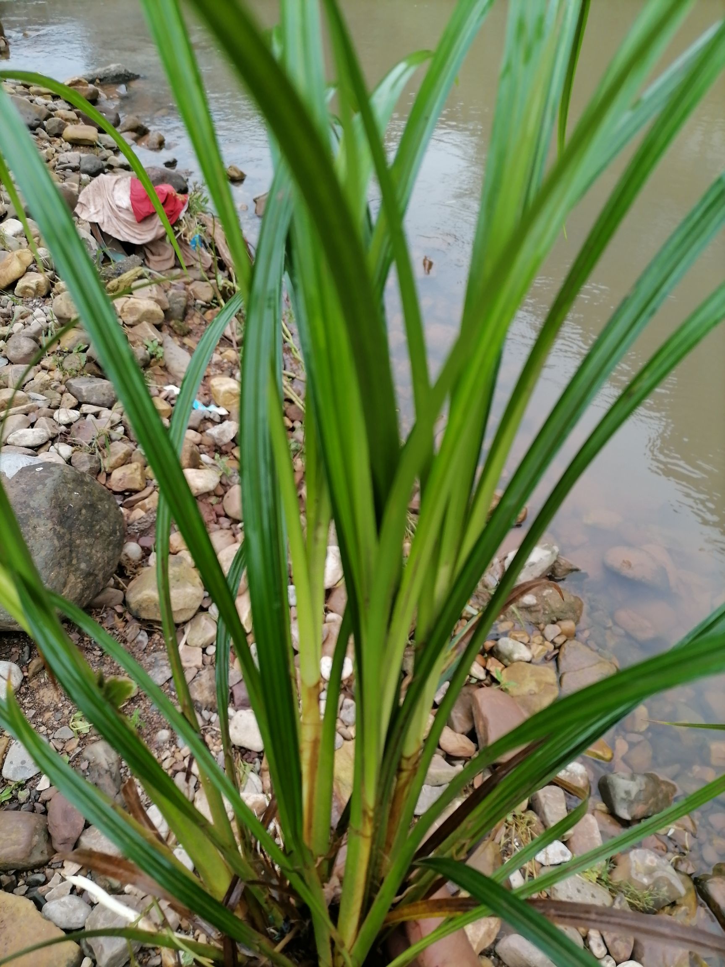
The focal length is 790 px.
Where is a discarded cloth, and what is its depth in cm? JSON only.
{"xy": [117, 210], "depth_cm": 211.2}
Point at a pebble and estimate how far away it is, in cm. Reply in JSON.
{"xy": [636, 794], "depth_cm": 123.4}
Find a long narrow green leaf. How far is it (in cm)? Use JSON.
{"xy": [269, 514], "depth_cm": 58.7}
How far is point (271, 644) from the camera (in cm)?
56.2
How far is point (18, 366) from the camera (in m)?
1.596
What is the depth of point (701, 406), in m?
1.882
